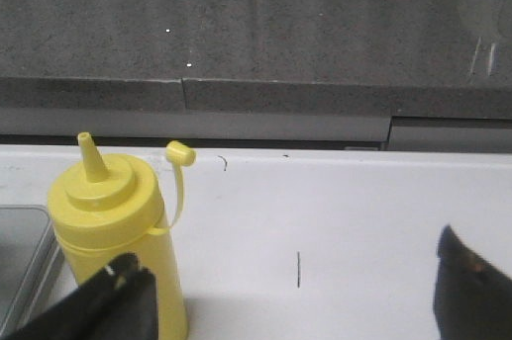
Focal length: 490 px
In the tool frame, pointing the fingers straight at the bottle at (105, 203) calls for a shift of 9.8 centimetres left and 4.6 centimetres down.
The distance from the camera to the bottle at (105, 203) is 26.1 centimetres.
